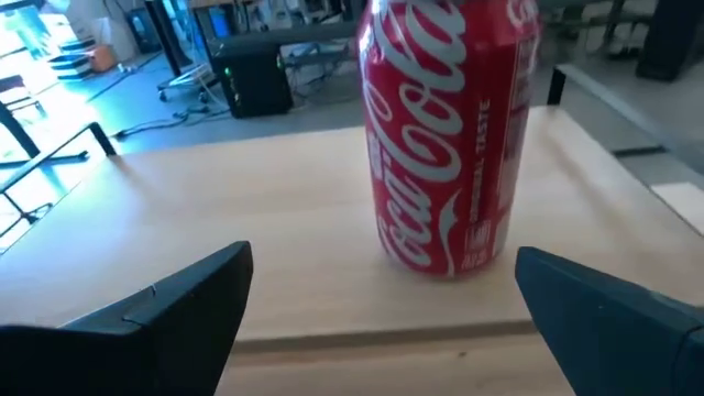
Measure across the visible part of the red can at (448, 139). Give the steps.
Actual span ~ 6.0 cm
Endpoints: (366, 139), (523, 139)
Span in pixels = 523 - 366 = 157 px
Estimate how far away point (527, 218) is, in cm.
19.6
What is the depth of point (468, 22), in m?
0.105
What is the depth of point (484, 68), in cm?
10.9
